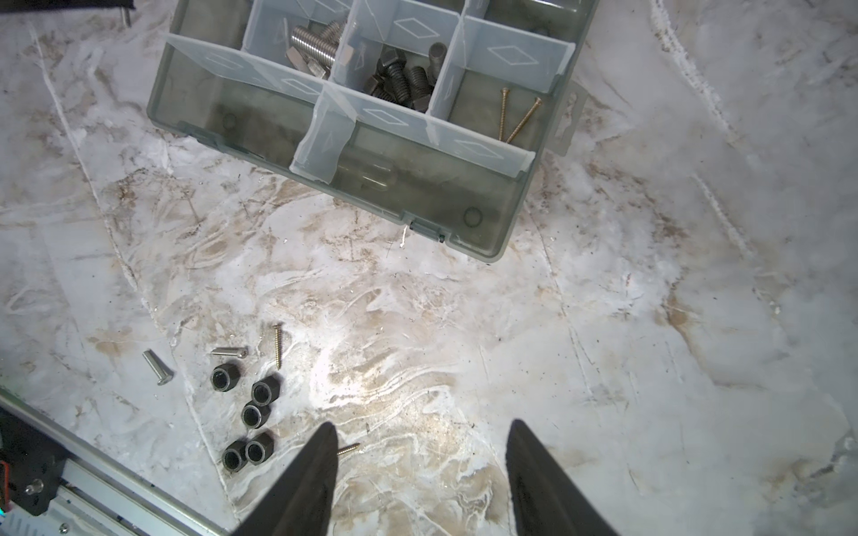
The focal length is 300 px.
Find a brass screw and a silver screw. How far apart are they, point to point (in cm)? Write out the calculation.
Brass screw: at (537, 103), depth ≈ 23.0 cm
Silver screw: at (165, 376), depth ≈ 29.3 cm
Offset in the image plane ≈ 40.3 cm
Depth offset = 29.3 − 23.0 = 6.3 cm
Total distance = √(offset in the image plane² + depth offset²) = √(40.3² + 6.3²) = 40.8 cm
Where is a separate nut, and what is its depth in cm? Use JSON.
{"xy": [260, 447], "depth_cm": 26.8}
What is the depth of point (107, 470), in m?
0.311
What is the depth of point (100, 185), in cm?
30.7
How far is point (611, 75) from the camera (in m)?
0.228
